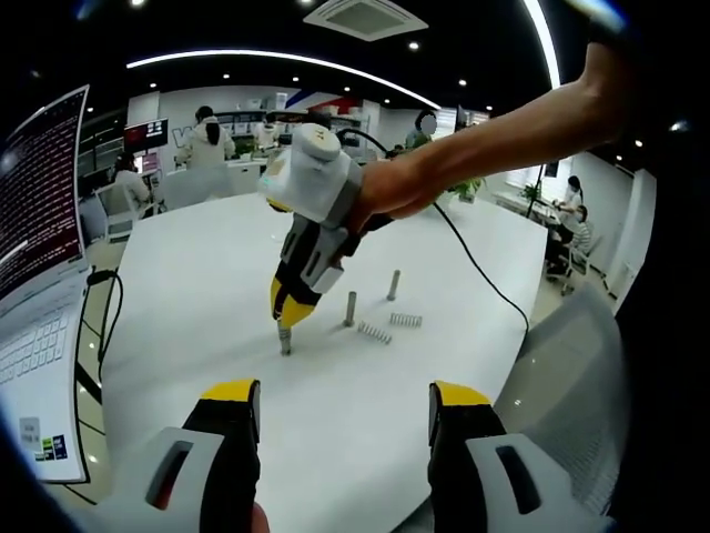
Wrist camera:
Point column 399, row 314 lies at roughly 38 cm from the camera.
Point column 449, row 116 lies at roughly 474 cm from the camera.
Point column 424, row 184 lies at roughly 20 cm from the camera.
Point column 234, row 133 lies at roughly 432 cm from the camera.
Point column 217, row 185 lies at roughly 113 cm from the camera.
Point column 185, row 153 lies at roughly 173 cm from the camera.
